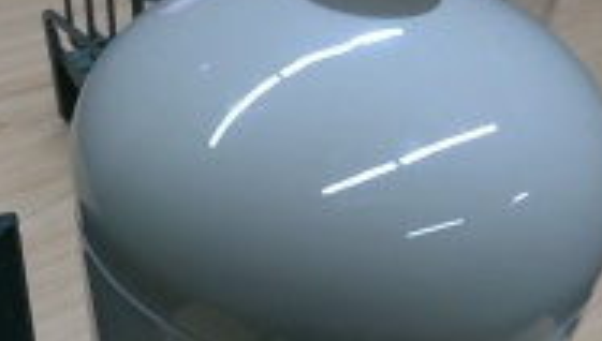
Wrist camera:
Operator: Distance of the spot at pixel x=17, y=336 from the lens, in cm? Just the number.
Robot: 9.1
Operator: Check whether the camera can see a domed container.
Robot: Yep.
